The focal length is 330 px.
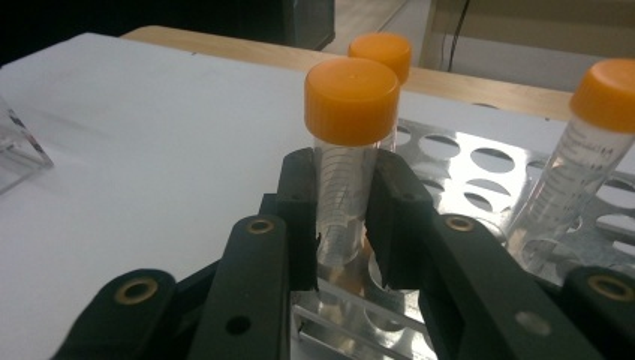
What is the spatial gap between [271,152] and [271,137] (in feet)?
0.070

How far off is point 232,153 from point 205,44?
299 millimetres

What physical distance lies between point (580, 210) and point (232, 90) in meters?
0.312

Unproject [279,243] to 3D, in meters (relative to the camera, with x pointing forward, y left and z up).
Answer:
(0.067, 0.008, -0.013)

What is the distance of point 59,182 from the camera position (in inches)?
9.78

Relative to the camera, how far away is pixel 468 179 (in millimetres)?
136

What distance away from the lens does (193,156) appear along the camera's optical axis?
26.7cm

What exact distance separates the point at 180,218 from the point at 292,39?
1.466 meters

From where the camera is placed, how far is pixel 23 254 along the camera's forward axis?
0.203 m

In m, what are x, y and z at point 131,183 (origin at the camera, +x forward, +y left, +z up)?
(0.246, 0.141, -0.003)

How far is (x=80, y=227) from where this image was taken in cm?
21.7

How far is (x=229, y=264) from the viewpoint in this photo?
0.062m

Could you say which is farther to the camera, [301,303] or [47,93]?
[47,93]

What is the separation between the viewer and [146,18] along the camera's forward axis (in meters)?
1.127

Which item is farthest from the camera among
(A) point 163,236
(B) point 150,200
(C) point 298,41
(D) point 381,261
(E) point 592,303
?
(C) point 298,41

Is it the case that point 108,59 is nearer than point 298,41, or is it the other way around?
point 108,59

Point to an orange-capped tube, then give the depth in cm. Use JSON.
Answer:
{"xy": [346, 141], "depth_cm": 6.4}

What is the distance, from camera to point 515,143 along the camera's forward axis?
0.267 metres
